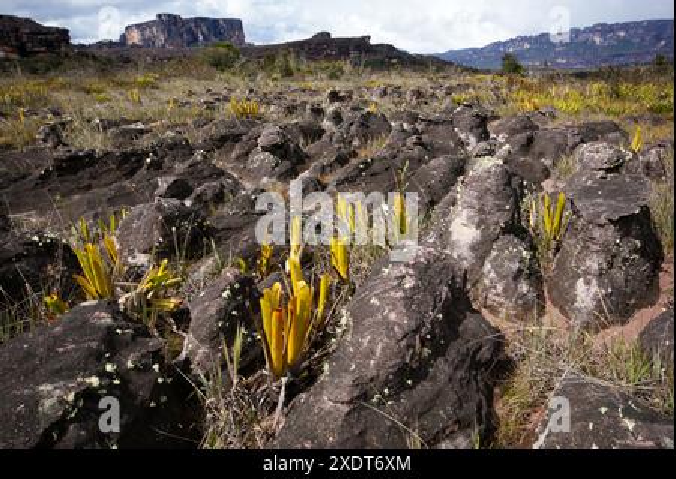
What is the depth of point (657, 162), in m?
4.641
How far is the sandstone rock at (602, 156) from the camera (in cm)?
306.8
